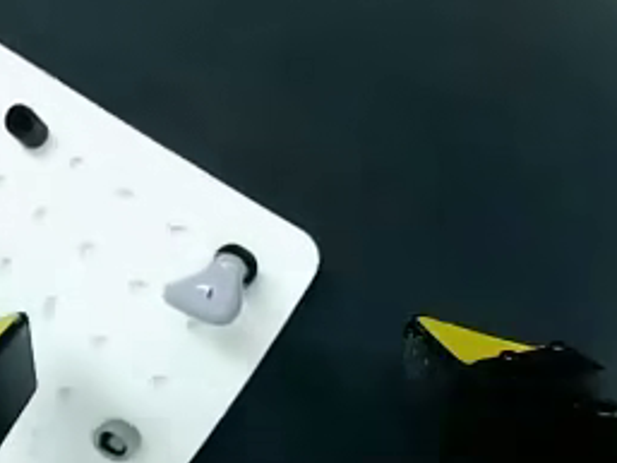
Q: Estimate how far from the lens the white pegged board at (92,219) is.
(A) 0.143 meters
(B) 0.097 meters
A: A
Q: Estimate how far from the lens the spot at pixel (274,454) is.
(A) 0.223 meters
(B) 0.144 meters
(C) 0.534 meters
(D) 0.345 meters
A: B
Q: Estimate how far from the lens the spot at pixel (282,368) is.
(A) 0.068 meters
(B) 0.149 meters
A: B
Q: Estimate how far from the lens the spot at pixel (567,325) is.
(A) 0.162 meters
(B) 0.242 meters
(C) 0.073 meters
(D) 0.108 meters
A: A
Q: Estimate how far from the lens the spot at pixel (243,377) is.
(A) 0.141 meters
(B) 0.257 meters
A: A
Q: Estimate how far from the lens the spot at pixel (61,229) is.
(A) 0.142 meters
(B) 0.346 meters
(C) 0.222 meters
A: A
